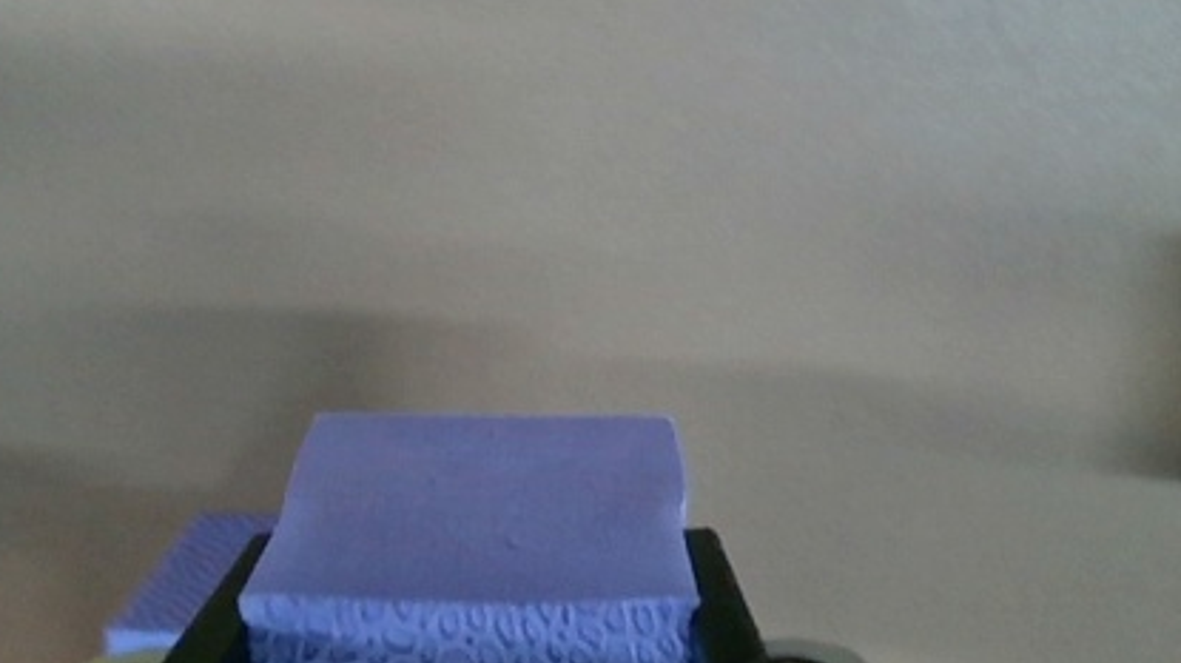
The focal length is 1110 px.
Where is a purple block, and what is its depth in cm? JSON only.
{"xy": [470, 598], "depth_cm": 12.9}
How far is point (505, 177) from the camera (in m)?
0.278
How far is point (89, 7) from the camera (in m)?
0.274
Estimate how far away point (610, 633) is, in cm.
12.9
